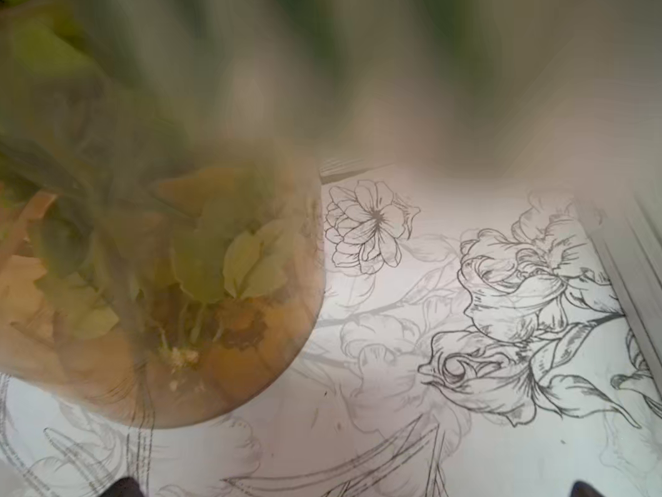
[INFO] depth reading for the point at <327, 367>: 196 millimeters
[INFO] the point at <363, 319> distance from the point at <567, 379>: 97 millimeters
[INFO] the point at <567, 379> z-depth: 181 millimeters
